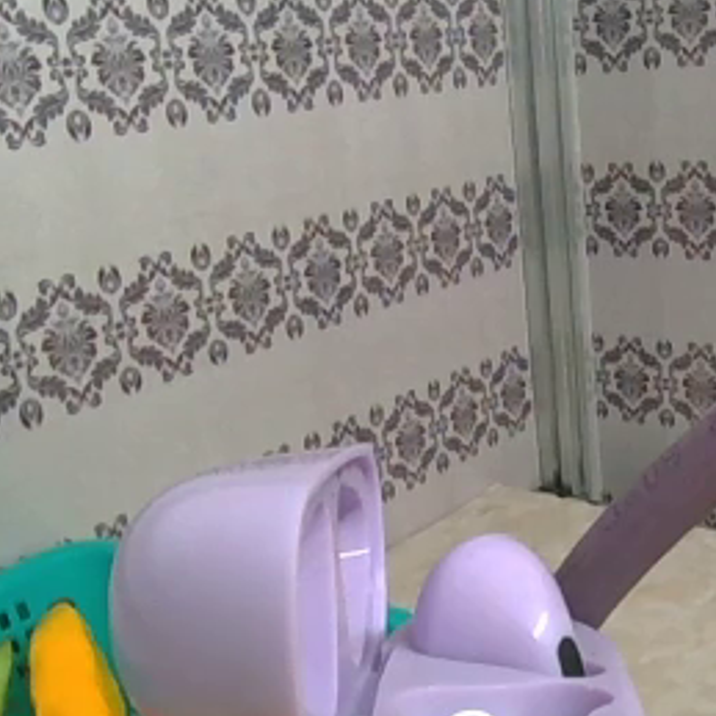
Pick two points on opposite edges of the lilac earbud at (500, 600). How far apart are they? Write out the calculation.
Actual size ≈ 1.2 cm
Edge pixels: (423, 588), (568, 612)
Apparent size = √((568 − 423)² + (612 − 588)²) = 147 px
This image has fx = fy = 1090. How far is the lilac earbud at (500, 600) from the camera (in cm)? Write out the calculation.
Depth = focal length × actual size ÷ apparent size = 1090 × 1.2 ÷ 147 = 8.9 cm
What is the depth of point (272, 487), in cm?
6.9
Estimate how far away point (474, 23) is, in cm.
76.7
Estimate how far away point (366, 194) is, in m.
0.708
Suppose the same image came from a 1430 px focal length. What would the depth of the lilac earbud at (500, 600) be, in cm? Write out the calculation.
Depth = focal length × actual size ÷ apparent size = 1430 × 1.2 ÷ 147 = 11.7 cm
